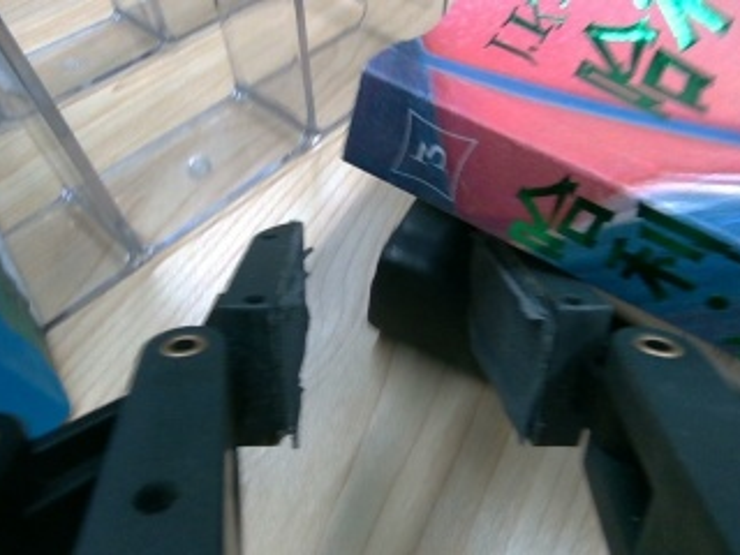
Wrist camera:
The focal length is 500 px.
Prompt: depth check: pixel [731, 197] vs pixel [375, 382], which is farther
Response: pixel [375, 382]

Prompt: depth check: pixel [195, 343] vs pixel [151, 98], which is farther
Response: pixel [151, 98]

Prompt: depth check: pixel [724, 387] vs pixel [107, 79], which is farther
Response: pixel [107, 79]

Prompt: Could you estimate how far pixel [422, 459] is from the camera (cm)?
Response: 13.3

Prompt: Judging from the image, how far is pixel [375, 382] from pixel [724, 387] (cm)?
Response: 9.3

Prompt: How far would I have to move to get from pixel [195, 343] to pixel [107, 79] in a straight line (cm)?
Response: 20.1

